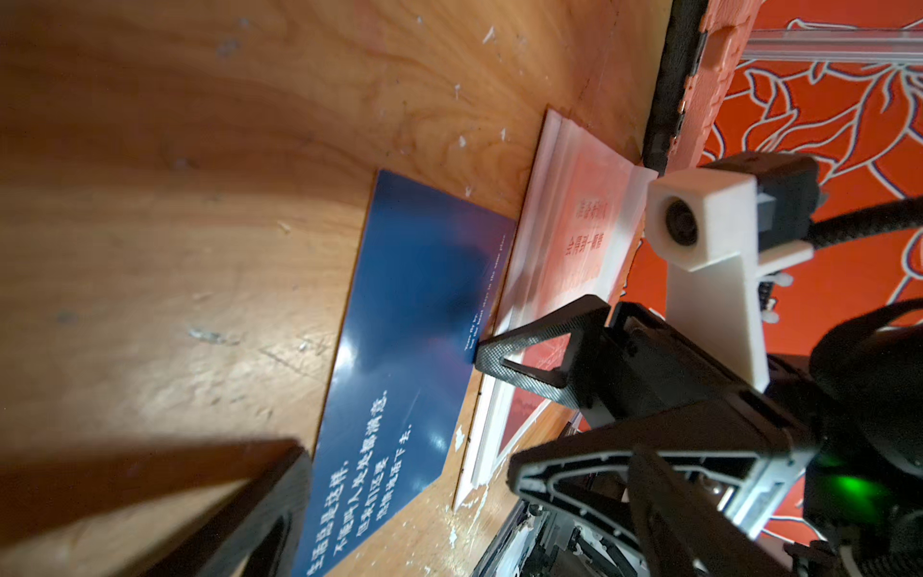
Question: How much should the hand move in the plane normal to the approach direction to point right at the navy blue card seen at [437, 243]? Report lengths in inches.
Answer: left by 0.4 inches, then up by 1.8 inches

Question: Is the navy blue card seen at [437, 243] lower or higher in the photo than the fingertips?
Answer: higher

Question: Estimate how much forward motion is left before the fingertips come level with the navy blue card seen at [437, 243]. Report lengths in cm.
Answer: 4.6 centimeters

